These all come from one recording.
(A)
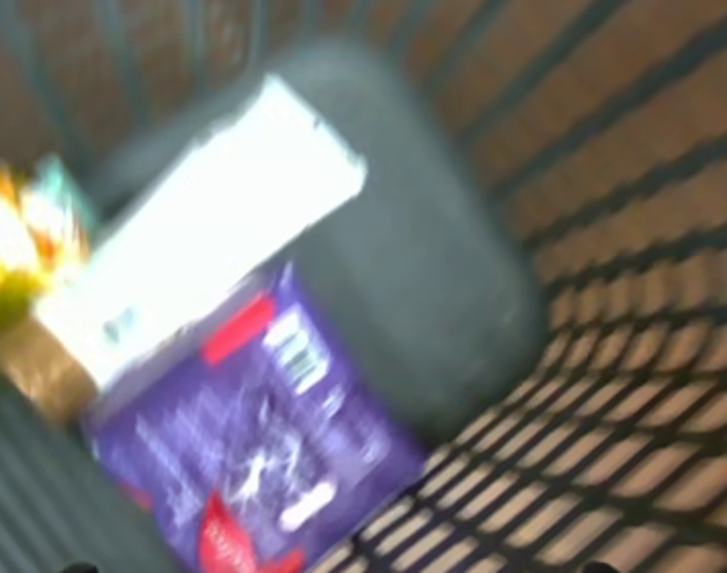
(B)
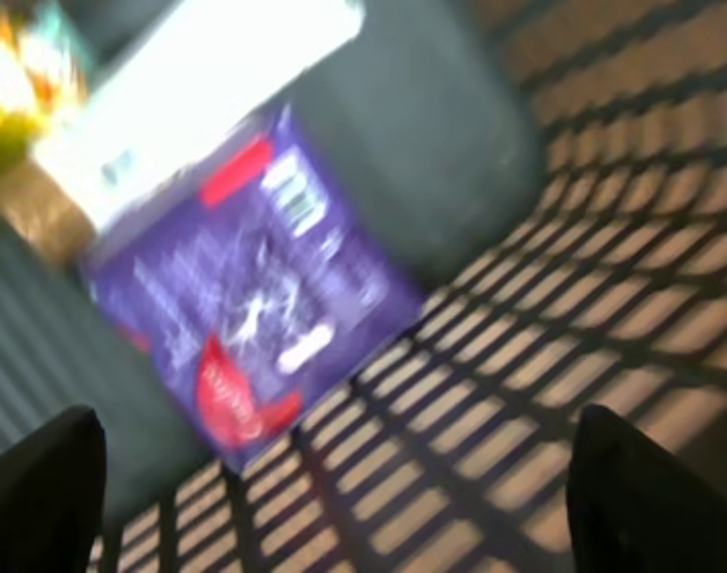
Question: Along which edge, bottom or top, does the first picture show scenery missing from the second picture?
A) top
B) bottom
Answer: A

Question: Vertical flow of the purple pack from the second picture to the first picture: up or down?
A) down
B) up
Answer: A

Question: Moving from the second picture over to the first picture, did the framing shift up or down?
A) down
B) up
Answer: B

